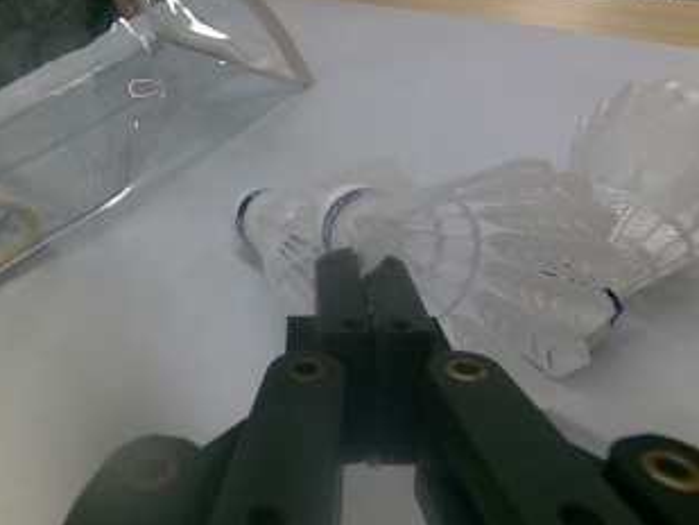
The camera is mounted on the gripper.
**Question:** Between the white feathered shuttlecocks at (464,245) and the spot at (333,401), what's the distance?
**Answer:** approximately 2.9 in

**Question:** Which has the larger depth value, the spot at (209,290) or the white feathered shuttlecocks at (464,245)?
**Answer:** the spot at (209,290)

**Question:** The spot at (265,480) is it farther from camera than the spot at (168,200)?
**Answer:** no

**Question:** Looking at this photo, is the spot at (333,69) or the spot at (584,268) farther from where the picture was taken?
**Answer:** the spot at (333,69)

**Question:** Depth reading at the spot at (333,401)?
**Answer:** approximately 2.5 in

**Question:** depth from camera for the spot at (498,87)
**Answer:** approximately 10.6 in

**Question:** The spot at (209,290) from the spot at (333,69), distance?
**Answer:** approximately 7.3 in

